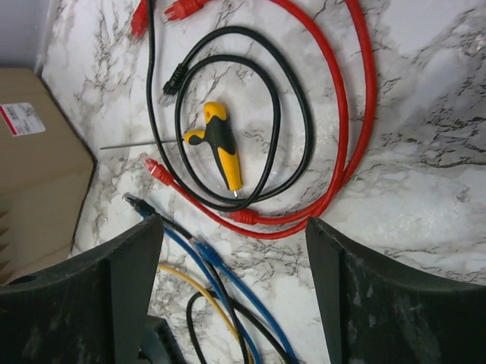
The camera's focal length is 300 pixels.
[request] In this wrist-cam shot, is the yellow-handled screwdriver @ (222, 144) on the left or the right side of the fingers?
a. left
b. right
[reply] a. left
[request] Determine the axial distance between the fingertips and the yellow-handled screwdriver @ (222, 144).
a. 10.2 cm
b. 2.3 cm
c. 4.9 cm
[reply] a. 10.2 cm
